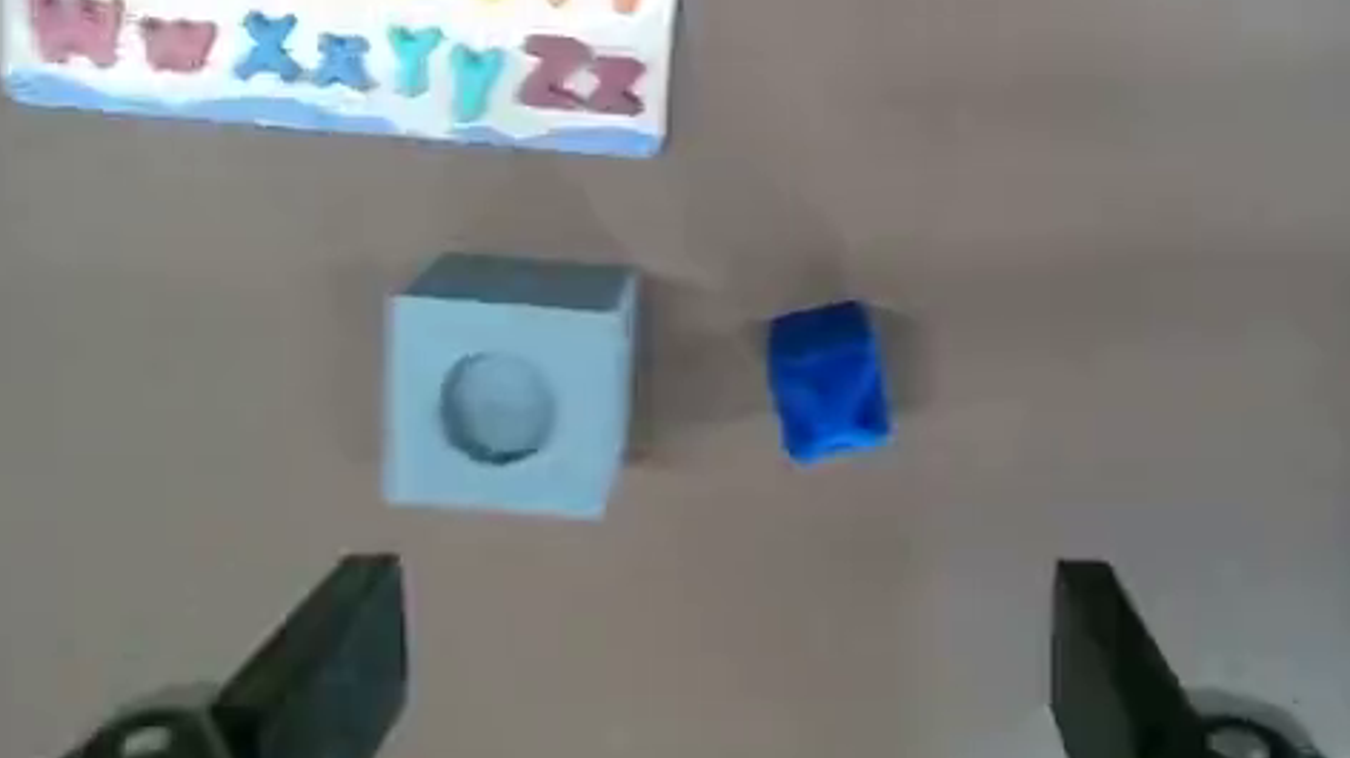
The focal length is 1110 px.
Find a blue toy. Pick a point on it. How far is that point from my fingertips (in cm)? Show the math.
Where the fingertips would meet: at (735, 576), depth ≈ 15.6 cm
Blue toy: at (830, 384), depth ≈ 46.6 cm
Ahead = object depth − fingertip depth = 46.6 − 15.6 = 31.0 cm
Right of the fingertips ≈ 2.4 cm
Down from the fingertips ≈ 2.0 cm
Distance = √(ahead² + right² + down²) = √(31.0² + 2.4² + 2.0²) = 31.2 cm
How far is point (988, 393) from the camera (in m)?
0.54
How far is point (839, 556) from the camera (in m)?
0.55
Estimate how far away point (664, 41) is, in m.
0.50
